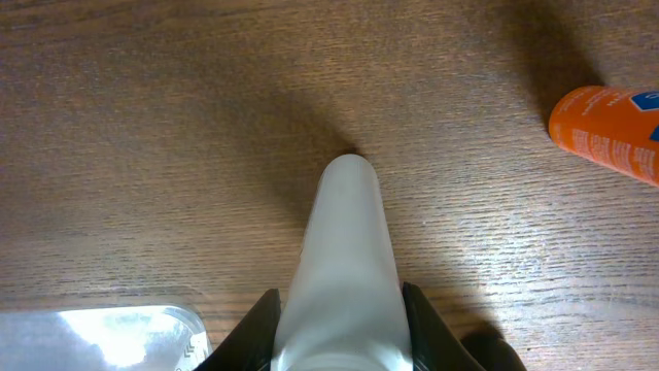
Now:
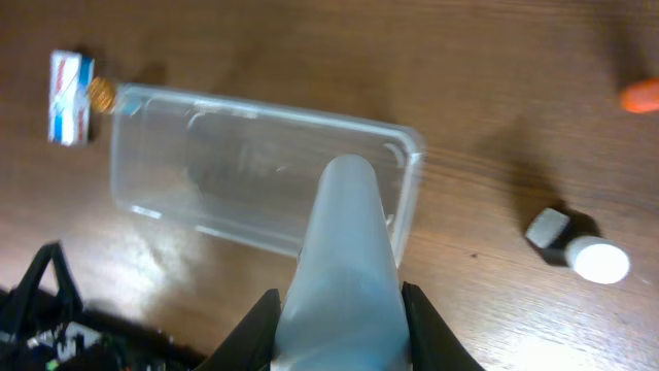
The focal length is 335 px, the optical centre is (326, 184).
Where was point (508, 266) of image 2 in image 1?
out of view
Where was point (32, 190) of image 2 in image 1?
out of view
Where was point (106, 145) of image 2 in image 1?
out of view
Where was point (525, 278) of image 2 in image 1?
out of view
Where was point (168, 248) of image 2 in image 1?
out of view
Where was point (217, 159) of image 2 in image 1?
out of view
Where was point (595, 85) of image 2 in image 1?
[496, 111]
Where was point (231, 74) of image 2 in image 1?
out of view
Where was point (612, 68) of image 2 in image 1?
[520, 69]
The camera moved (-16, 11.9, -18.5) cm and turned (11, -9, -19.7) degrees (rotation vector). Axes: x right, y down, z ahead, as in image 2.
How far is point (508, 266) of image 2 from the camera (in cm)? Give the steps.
In image 1: out of view, so can't triangulate
Estimated depth ≈ 35.4 cm
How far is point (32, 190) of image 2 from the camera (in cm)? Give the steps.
In image 1: out of view, so can't triangulate
Estimated depth ≈ 54.2 cm
